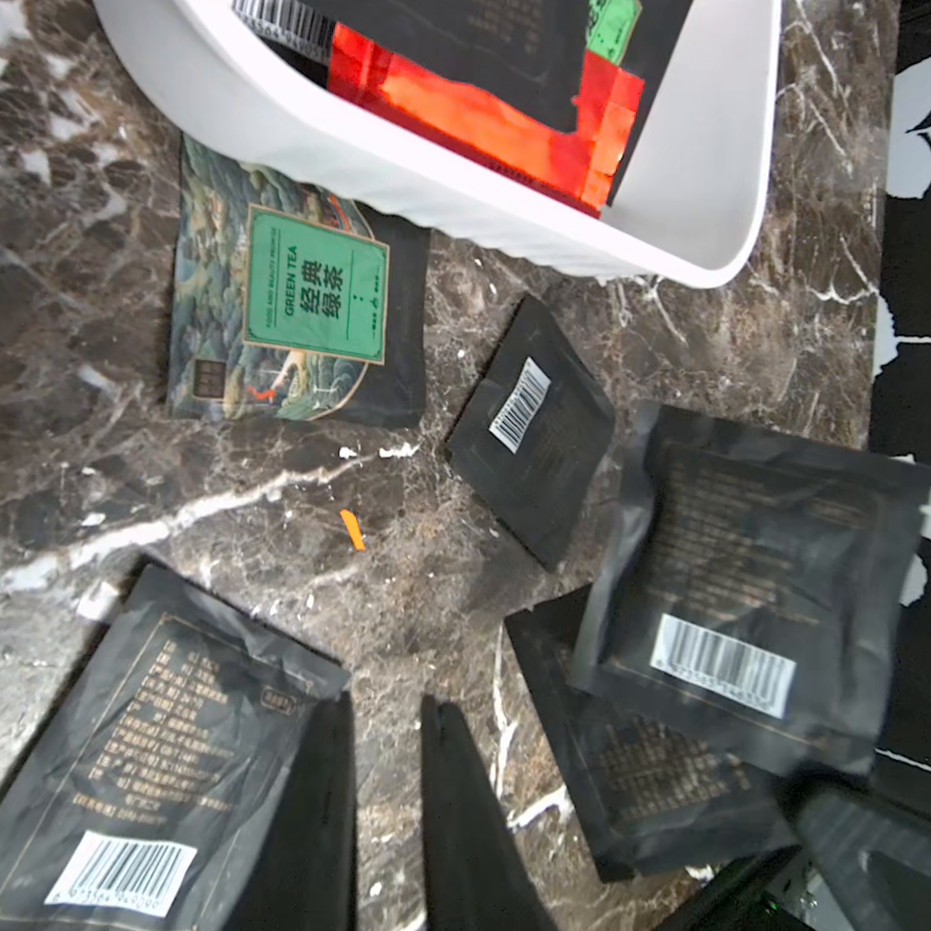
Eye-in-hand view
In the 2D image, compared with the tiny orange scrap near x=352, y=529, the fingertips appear lower.
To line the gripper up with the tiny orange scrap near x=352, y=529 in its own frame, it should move 1.7 cm left and 3.6 cm down.
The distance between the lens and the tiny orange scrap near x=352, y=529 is 19.5 cm.
